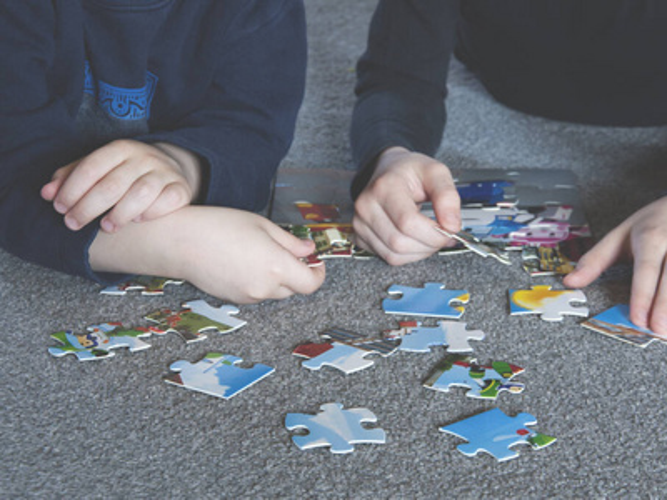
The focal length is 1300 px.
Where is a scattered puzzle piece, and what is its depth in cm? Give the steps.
Pixel: (497, 434)
Edge pixels: (441, 429), (554, 439)
Span in the image = sqrt((554 - 441)^2 + (439 - 429)^2) = 113 px
Physical span ≈ 5.8 cm
Depth = focal length * physical span / span in the image = 1300 * 5.8 / 113 = 66.7 cm
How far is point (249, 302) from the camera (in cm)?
75.3
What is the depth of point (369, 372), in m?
0.707
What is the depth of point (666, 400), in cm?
69.6
